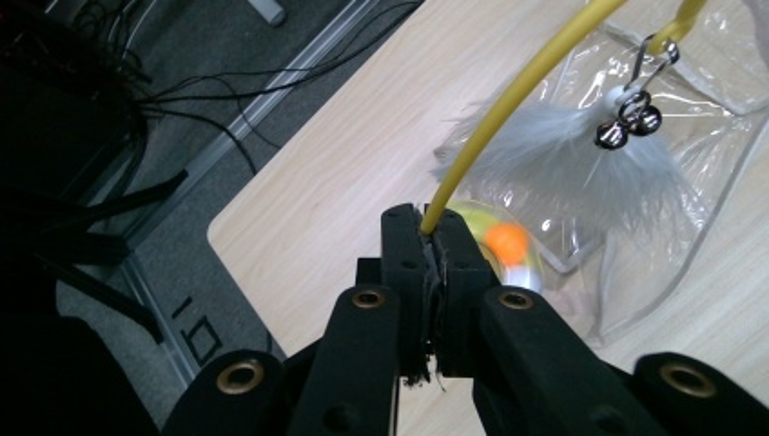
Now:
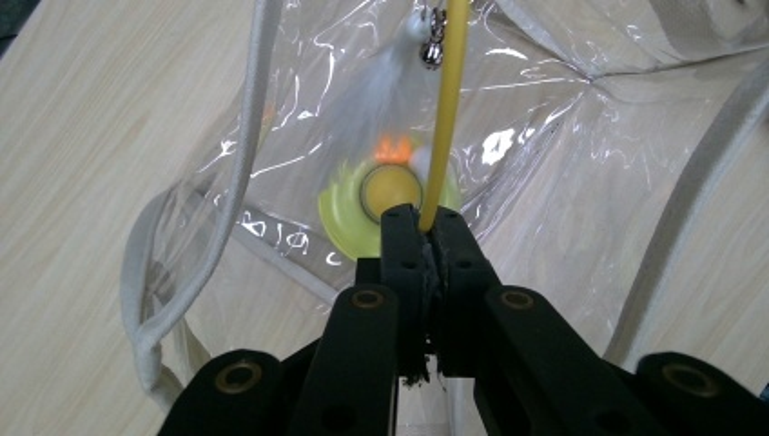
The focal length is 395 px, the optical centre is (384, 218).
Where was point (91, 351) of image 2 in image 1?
[365, 237]
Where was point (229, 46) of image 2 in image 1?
[483, 75]
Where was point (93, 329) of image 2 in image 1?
[369, 225]
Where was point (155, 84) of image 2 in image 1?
[435, 92]
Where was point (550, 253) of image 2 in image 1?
[686, 231]
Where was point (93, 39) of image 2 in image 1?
[406, 65]
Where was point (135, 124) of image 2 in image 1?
[419, 113]
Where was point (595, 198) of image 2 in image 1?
[730, 200]
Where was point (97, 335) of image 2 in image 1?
[370, 228]
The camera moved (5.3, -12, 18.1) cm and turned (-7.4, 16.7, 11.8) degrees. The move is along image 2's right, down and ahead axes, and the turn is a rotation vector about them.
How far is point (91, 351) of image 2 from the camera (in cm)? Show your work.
Same point in image 1: (365, 237)
Lens distortion: small
With the camera's turn undone = (365, 237) rotated by (7.4, -16.7, -11.8) degrees = (244, 202)
Parallax in x = 244 - 91 = 153 px
Pixels from centre = 244 - 384 = -140 px
Depth = (focal length * move right - pixels from centre * move ahead) / parallax = (395 * 5.3 - (-140) * 18.1) / 153 = (2093.5 - (-2534)) / 153 = 4627.5 / 153 = 30.2 cm
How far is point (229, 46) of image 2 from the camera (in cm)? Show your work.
Same point in image 1: (483, 75)
Lens distortion: small
With the camera's turn undone = (483, 75) rotated by (7.4, -16.7, -11.8) degrees = (331, 11)
Parallax in x = 331 - 229 = 102 px
Pixels from centre = 331 - 384 = -53 px
Depth = (focal length * move right - pixels from centre * move ahead) / parallax = (395 * 5.3 - (-53) * 18.1) / 102 = (2093.5 - (-959.3)) / 102 = 3052.8 / 102 = 29.9 cm
